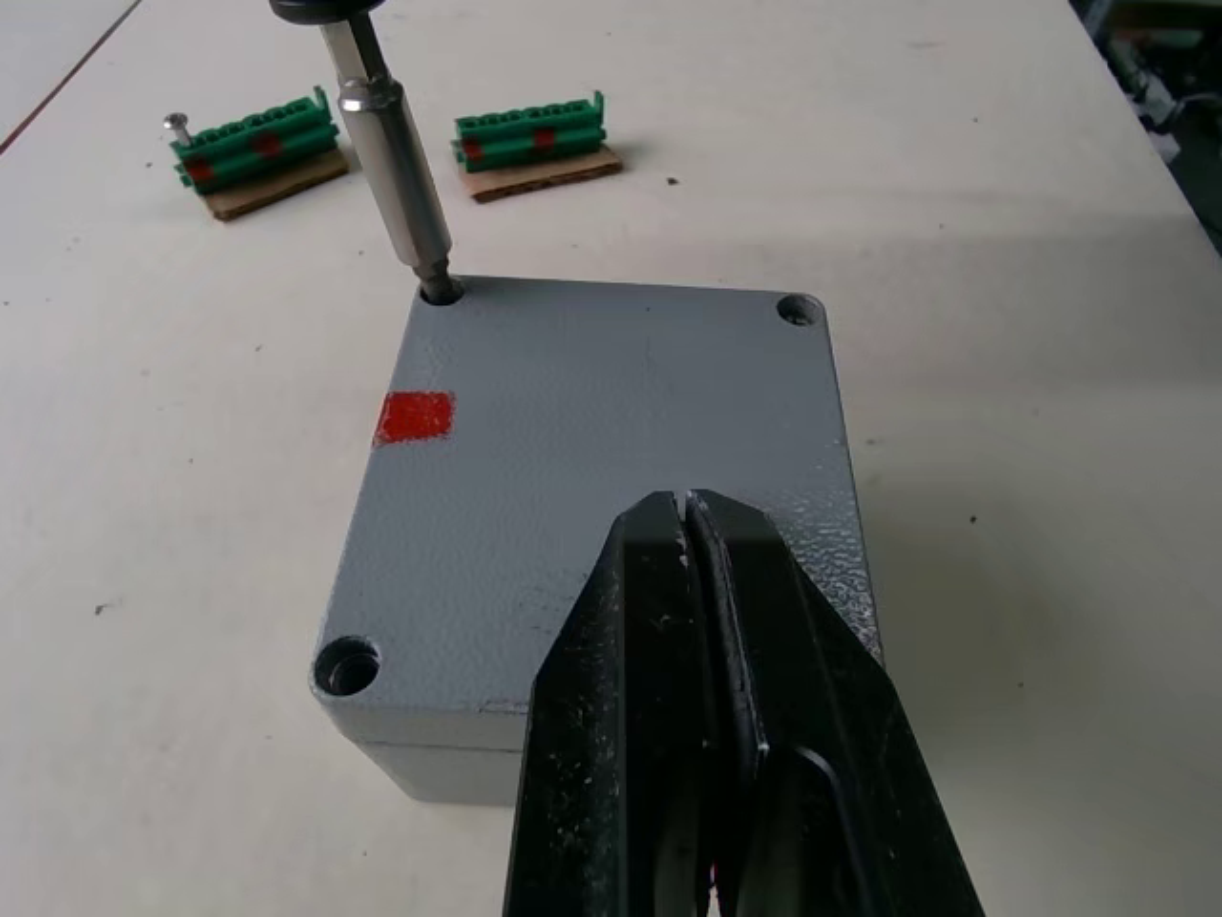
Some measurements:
Prompt: 2.5 centimetres wide hole, the green screw holder located at x=566, y=128 pass or not
Write 1 for yes and 0 for no.
Response: 1

Prompt: The green screw holder located at x=566, y=128, length end to end?
Response: 4.6 centimetres

Prompt: The small screw located at x=176, y=123 and the green screw holder located at x=566, y=128: distance?
Response: 10.9 centimetres

